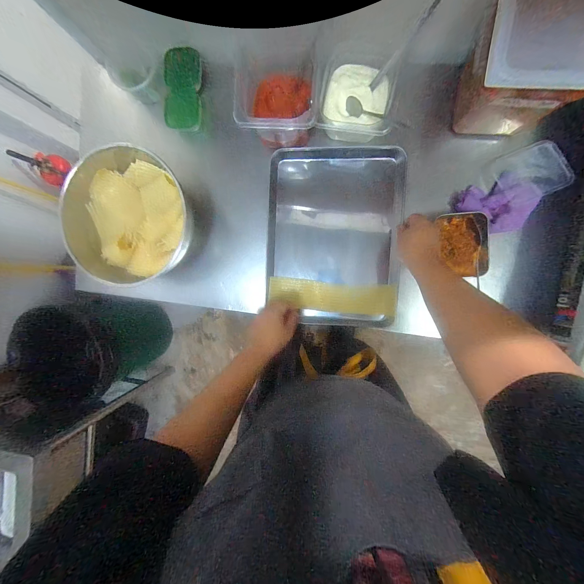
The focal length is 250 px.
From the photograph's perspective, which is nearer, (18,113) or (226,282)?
(226,282)

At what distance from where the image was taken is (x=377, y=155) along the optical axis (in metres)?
0.554

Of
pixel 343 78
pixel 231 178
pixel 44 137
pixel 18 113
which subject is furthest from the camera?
pixel 44 137

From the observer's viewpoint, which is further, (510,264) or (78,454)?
(78,454)

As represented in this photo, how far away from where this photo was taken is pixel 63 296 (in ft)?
4.298

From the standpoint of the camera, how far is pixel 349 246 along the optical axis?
0.595 m

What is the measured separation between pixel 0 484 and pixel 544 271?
190.4 centimetres

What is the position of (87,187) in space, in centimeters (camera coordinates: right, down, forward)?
(-47.8, -24.5, 57.6)

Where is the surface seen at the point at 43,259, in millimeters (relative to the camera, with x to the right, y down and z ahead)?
(-1236, -161, 1222)

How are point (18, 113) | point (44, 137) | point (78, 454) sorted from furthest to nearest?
point (44, 137) → point (18, 113) → point (78, 454)

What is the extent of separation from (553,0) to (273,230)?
57.7 cm

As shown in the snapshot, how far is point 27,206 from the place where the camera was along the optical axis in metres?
1.153

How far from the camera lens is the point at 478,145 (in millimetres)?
533

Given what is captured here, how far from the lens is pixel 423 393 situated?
1243mm

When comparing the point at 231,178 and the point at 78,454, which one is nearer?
the point at 231,178

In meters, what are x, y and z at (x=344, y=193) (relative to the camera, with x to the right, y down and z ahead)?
(0.125, -0.235, 0.586)

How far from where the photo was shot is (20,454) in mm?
1022

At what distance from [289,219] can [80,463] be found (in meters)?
1.173

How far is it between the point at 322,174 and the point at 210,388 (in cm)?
51.8

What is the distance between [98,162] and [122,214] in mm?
118

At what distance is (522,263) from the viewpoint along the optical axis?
0.533 meters

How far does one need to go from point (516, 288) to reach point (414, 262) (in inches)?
11.78

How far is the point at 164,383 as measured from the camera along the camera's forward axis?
145.1 centimetres
